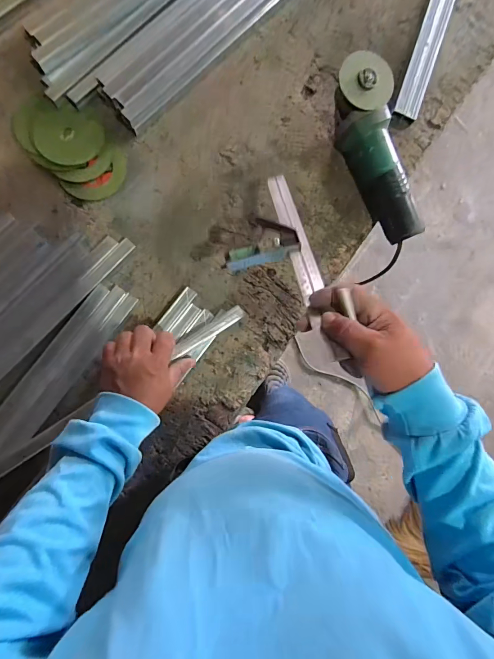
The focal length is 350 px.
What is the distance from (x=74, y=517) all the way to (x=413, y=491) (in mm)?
344

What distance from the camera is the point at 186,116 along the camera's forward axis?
1.833 ft

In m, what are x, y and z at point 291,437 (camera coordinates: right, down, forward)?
(0.066, 0.159, 0.518)

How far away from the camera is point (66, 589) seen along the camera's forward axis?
1.046 feet

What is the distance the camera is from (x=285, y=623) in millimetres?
211

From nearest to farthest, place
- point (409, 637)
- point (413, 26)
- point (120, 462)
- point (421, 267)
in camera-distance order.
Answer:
point (409, 637), point (120, 462), point (413, 26), point (421, 267)

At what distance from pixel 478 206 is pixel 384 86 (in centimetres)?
115.3

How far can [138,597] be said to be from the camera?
0.250 metres

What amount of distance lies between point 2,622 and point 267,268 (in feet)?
1.624

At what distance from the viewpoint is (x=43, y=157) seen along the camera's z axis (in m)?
0.534

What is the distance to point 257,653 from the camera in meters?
0.199

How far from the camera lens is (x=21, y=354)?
1.639ft

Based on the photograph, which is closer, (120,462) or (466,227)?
(120,462)

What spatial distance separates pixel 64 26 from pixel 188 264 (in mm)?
394

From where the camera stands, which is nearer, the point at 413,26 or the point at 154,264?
the point at 154,264

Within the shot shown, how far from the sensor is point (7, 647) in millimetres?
266

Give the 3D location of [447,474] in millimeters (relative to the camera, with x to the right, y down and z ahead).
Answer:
(186, 134, 324)

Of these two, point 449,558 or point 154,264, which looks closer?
point 449,558

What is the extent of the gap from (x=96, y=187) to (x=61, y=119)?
11.4 centimetres

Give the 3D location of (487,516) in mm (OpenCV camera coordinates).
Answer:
(209, 163, 304)

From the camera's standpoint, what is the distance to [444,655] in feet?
0.599

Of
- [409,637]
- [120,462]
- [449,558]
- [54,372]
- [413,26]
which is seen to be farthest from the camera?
[413,26]

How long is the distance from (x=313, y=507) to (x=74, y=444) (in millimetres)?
257
